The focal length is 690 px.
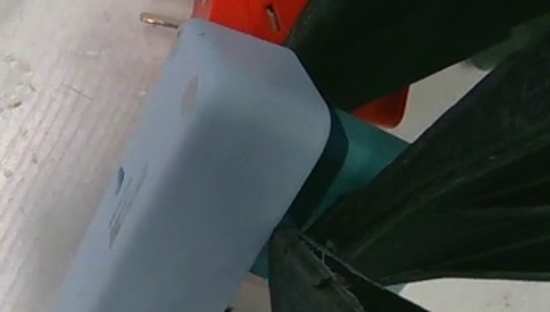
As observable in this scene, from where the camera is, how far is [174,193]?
13.3 centimetres

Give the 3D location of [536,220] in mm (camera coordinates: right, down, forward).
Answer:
(48, 12, 140)

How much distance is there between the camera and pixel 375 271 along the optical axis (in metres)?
0.147

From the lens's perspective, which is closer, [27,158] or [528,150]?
[528,150]

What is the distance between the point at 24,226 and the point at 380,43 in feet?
0.444

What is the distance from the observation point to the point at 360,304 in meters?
0.099

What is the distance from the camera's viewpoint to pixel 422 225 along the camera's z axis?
0.135 metres

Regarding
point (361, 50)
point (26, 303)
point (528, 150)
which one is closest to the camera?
point (528, 150)

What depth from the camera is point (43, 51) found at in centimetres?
23.0

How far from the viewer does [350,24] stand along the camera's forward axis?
162 millimetres

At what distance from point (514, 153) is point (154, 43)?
5.99 inches

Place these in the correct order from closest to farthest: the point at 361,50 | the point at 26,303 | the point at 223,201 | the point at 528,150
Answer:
1. the point at 528,150
2. the point at 223,201
3. the point at 361,50
4. the point at 26,303

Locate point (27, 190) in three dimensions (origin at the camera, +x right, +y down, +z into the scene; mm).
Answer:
(-86, 12, 229)

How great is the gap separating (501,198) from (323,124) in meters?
0.034

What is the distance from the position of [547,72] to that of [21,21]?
17.7 cm

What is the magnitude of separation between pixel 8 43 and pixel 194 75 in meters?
0.121

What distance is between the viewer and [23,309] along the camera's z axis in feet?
0.749

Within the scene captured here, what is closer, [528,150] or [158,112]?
[528,150]

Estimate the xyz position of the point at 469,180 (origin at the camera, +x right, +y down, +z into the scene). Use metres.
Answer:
(0.032, 0.004, 0.124)

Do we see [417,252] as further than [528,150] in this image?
Yes

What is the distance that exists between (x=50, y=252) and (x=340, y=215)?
12.8cm

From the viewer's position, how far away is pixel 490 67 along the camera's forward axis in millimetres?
255

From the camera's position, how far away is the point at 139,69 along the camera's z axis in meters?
0.238
